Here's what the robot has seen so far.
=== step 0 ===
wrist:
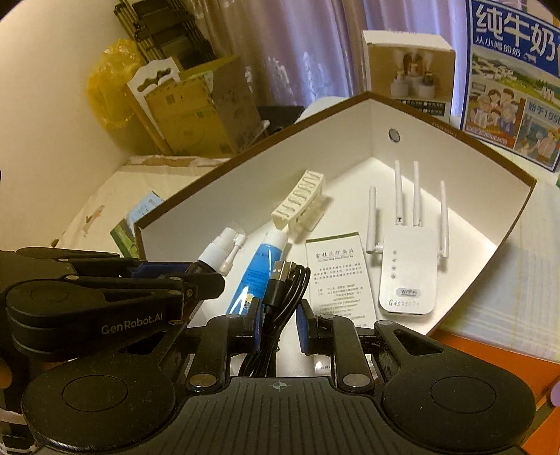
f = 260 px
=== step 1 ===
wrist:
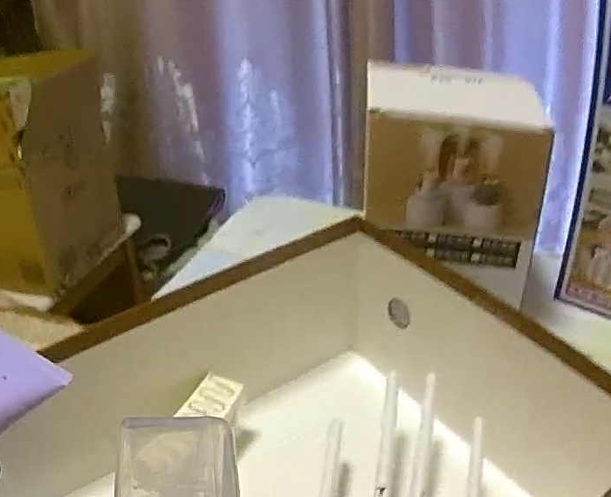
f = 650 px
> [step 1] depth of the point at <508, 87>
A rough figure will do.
477 mm.
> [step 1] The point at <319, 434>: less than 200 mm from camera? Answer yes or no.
No.
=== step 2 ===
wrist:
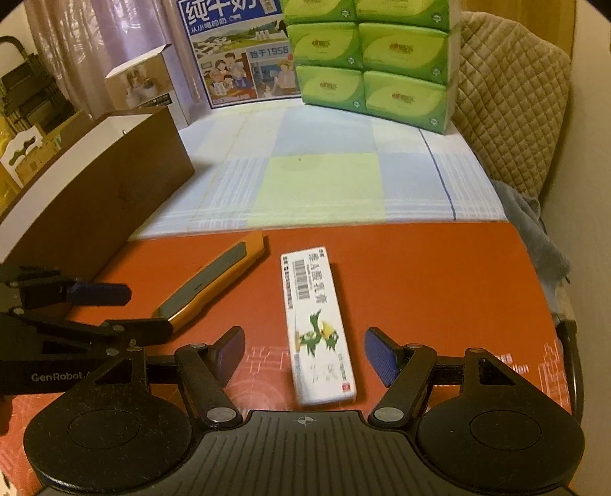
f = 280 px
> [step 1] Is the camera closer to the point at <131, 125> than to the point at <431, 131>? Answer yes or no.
No.
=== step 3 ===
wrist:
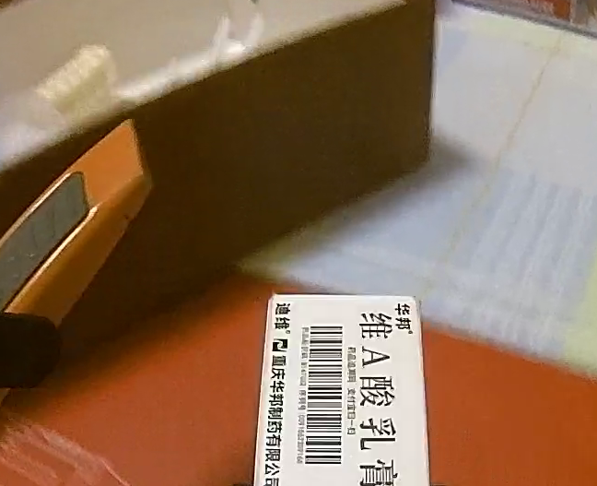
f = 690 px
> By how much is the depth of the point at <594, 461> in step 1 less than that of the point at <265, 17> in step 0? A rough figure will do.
721 mm.
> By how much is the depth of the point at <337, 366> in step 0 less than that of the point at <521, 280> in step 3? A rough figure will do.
283 mm.
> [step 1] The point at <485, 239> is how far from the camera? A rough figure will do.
476 mm.
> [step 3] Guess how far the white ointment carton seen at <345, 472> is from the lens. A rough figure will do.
127 mm.
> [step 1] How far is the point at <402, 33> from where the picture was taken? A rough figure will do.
1362 mm.
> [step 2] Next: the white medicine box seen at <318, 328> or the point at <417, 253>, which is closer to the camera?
The white medicine box seen at <318, 328>.
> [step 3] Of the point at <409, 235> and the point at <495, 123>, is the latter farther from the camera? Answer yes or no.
Yes.
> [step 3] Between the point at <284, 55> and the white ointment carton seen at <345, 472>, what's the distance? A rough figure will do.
231 mm.
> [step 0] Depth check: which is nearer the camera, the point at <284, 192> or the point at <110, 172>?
The point at <284, 192>.
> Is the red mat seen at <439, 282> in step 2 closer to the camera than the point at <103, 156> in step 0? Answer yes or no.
Yes.
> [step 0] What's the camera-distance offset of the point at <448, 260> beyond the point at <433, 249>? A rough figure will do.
35 mm.
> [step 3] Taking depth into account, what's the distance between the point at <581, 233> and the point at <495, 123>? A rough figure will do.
120 mm.
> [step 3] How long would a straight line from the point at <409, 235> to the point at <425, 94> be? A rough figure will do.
83 mm.
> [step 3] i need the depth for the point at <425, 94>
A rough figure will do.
388 mm.
